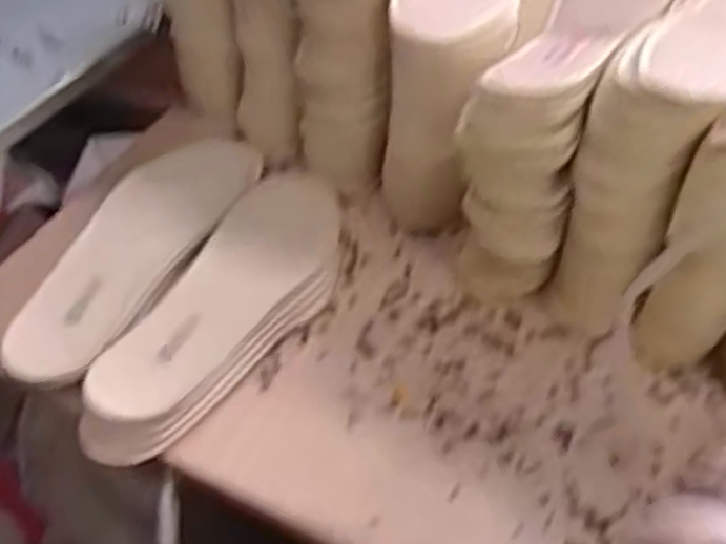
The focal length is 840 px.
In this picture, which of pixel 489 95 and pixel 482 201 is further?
pixel 482 201

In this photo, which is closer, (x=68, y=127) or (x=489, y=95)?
(x=489, y=95)

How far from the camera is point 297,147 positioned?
716mm

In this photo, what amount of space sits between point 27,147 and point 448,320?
3.498ft

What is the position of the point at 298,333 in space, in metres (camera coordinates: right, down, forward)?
(-0.046, 0.044, 0.604)

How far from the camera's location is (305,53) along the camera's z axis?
609 millimetres

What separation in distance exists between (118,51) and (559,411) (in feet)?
1.431

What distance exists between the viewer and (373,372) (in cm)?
58.8

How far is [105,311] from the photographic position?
23.06 inches

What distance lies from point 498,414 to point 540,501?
2.59 inches

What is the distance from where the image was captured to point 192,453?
54.3cm

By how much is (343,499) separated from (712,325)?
261mm

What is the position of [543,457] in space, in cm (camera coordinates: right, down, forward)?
(12.0, 12.3, 55.4)

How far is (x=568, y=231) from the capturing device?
57.1cm

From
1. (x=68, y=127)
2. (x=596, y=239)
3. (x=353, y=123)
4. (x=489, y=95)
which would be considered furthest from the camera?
(x=68, y=127)

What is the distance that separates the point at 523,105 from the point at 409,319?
20.3 centimetres

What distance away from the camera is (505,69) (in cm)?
50.5

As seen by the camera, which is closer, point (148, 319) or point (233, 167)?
point (148, 319)

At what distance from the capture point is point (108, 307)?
23.18 inches

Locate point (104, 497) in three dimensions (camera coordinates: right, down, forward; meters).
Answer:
(-0.337, 0.294, 1.102)

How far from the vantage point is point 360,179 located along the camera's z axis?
691mm

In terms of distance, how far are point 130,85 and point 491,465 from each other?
1.060 metres

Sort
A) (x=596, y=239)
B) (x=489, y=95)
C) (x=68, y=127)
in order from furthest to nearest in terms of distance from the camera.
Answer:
1. (x=68, y=127)
2. (x=596, y=239)
3. (x=489, y=95)
